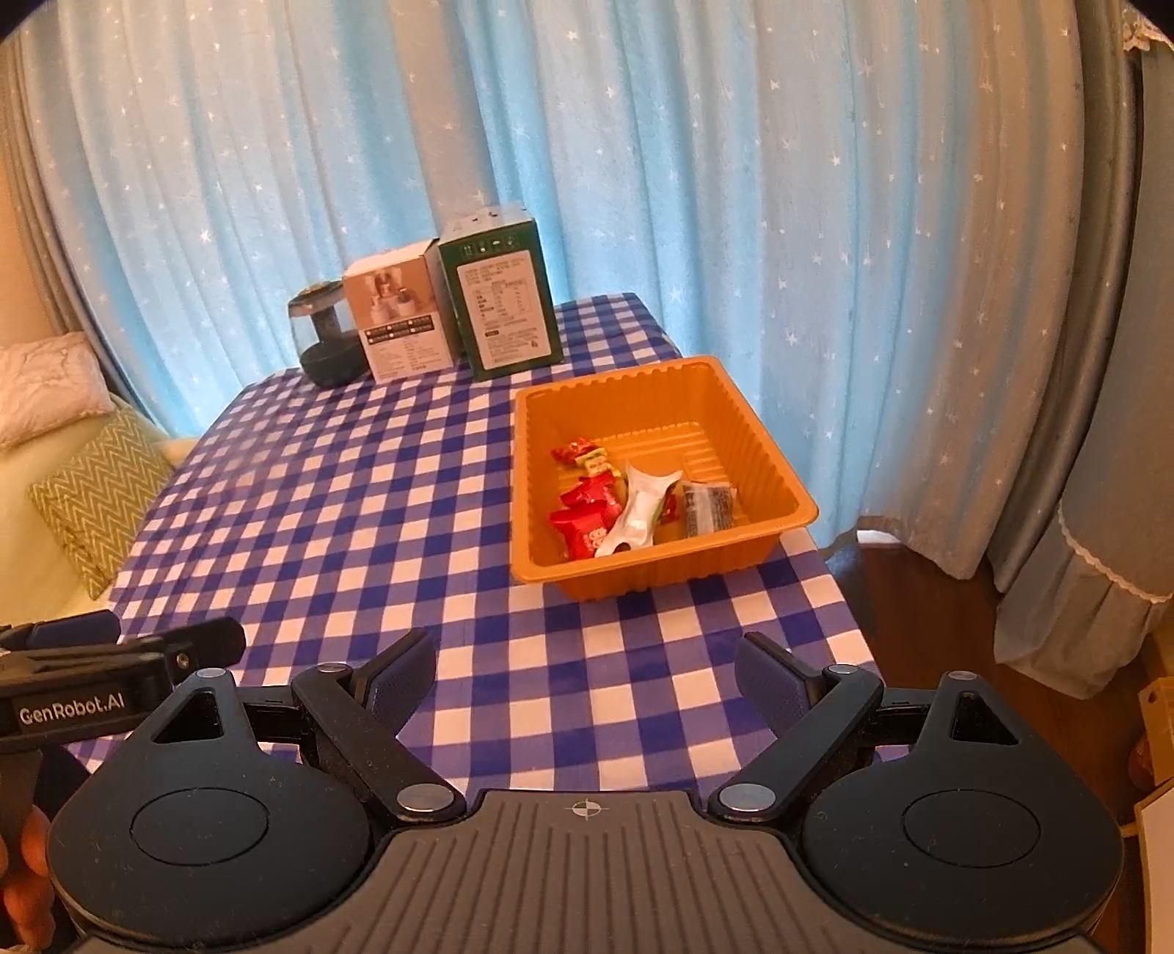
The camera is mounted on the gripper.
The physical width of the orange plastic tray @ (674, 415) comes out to 21.7 cm.
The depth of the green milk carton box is 63.2 cm.
